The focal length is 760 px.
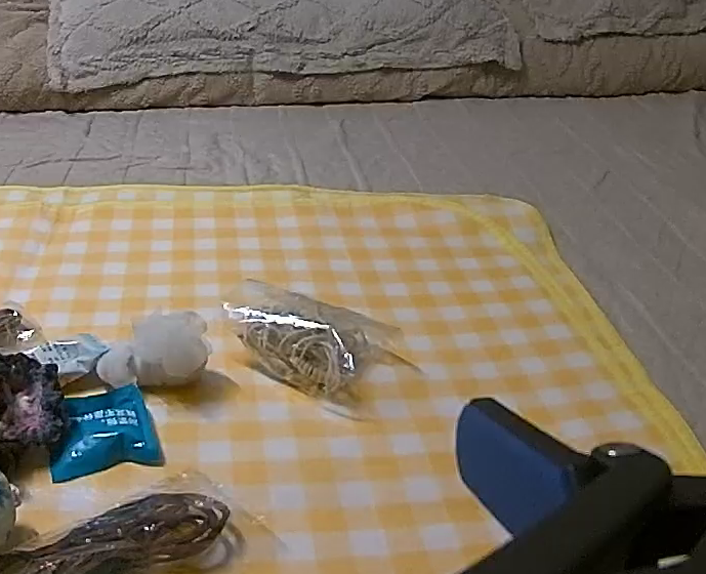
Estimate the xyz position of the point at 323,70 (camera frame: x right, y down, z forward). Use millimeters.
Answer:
(-38, -303, 1044)

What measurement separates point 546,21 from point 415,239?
61.7 centimetres

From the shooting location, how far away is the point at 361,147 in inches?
35.86

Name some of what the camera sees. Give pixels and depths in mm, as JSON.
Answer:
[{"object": "teal sachet", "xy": [104, 433], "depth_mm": 423}, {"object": "yellow checked cloth", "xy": [47, 238], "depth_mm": 659}]

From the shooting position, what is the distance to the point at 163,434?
1.479 ft

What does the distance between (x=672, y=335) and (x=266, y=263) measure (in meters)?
0.350

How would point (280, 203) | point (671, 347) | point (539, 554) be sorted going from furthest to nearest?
point (280, 203), point (671, 347), point (539, 554)

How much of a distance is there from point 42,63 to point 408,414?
75.8 cm

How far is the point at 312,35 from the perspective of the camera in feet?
3.417

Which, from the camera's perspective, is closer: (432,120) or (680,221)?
(680,221)

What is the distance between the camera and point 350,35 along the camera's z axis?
1.054m

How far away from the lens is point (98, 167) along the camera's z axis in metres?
0.813

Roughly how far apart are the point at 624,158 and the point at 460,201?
0.968ft

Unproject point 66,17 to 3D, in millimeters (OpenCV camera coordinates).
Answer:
(-400, -380, 977)

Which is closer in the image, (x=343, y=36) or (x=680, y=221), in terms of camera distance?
(x=680, y=221)

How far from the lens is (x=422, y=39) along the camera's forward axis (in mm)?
1072

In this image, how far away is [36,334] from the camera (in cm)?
52.7

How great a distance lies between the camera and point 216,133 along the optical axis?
925 mm
